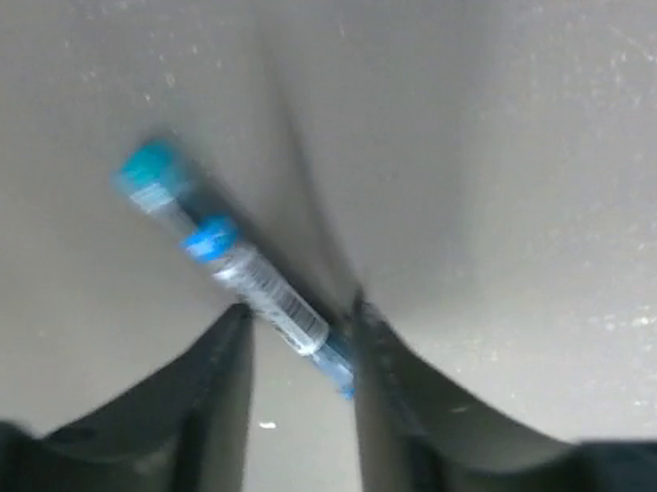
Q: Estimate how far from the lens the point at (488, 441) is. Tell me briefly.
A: About 0.071 m.
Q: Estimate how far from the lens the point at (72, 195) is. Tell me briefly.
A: About 0.135 m.
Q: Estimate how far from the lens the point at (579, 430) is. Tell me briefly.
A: About 0.177 m.
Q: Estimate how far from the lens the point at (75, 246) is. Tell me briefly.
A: About 0.143 m.
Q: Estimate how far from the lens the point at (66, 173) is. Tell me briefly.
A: About 0.131 m.
